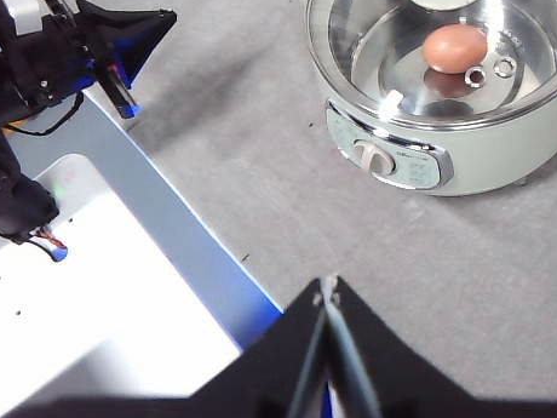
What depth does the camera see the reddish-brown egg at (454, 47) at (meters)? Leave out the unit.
0.462

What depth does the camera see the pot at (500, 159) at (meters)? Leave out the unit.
0.420

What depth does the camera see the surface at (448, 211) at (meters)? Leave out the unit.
0.498

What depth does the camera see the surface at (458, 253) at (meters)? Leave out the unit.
0.481

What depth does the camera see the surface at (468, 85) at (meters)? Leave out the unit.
0.493

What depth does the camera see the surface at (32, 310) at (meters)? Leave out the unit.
0.567

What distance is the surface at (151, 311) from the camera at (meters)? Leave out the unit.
0.533

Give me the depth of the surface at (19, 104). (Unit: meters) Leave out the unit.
0.467

